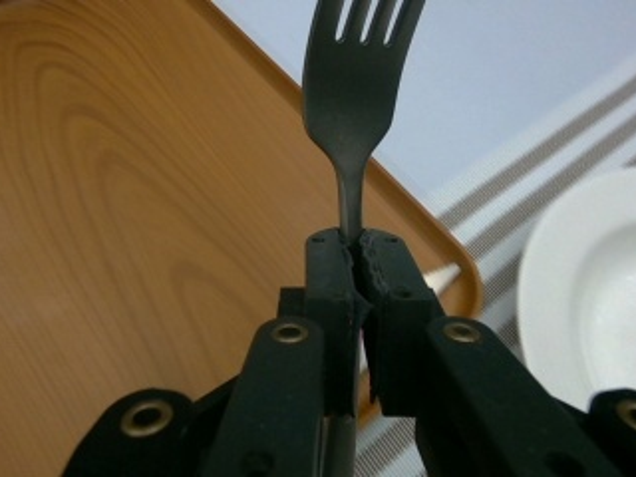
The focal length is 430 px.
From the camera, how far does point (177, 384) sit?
19.8 centimetres

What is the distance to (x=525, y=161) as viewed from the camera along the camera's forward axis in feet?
0.92

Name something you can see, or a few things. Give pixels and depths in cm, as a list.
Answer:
- dark metal fork (356, 90): 10.5 cm
- plate (629, 289): 23.4 cm
- tray (74, 179): 24.5 cm

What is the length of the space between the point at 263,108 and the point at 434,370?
0.24m

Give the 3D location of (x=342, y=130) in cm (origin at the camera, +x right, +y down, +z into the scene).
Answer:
(0.6, -2.7, 10.9)

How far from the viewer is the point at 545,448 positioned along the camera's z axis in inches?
1.91

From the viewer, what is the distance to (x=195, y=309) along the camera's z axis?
21.5cm

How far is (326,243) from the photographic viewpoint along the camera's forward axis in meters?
0.10

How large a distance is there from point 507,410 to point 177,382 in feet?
0.57

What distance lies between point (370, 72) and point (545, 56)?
0.981 ft

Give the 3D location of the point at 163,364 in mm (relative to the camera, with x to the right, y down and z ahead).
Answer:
(-72, 59, 202)

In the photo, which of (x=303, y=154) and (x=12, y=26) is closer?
(x=303, y=154)

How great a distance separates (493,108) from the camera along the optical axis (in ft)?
0.99

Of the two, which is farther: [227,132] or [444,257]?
[227,132]

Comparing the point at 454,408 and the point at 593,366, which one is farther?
the point at 593,366

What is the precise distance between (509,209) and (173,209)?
0.20 m

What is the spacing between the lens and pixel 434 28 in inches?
13.36

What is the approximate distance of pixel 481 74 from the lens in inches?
12.50
